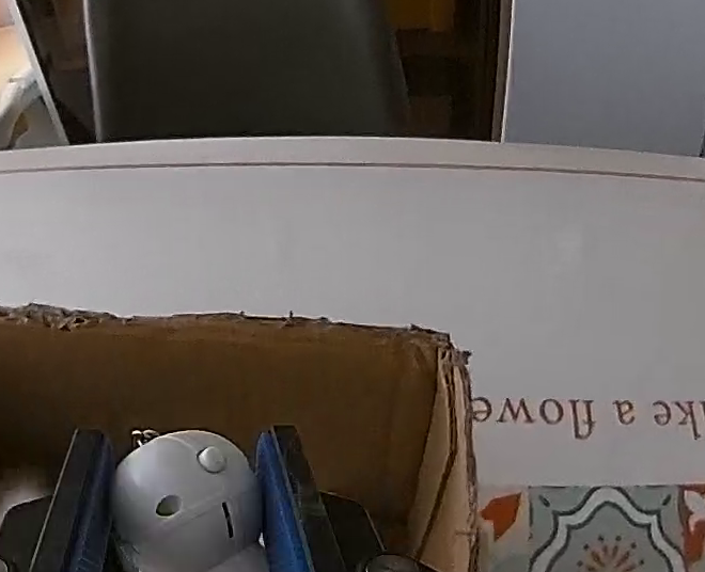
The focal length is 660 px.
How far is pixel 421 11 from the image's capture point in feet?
3.53

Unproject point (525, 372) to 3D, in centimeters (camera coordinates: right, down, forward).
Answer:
(10.5, 5.1, 38.4)

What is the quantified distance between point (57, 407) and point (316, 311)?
193 mm

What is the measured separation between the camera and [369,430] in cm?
25.1

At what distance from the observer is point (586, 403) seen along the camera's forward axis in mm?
368

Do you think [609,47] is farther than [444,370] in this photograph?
Yes

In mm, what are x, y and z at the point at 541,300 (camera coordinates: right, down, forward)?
(125, 9, 421)

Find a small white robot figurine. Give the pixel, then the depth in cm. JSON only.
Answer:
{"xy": [212, 559], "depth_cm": 10.3}

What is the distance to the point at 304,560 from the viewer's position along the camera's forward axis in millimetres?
80

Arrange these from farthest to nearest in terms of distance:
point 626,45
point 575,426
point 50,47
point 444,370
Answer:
point 50,47
point 626,45
point 575,426
point 444,370

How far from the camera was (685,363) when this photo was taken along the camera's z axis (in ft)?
1.26

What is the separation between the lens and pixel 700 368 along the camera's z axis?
0.38 metres

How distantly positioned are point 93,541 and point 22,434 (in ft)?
0.76

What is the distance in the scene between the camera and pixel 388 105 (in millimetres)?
814

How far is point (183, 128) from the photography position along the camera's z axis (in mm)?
819

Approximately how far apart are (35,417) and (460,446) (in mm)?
192

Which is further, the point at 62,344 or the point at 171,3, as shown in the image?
the point at 171,3

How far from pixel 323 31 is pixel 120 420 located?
24.82 inches
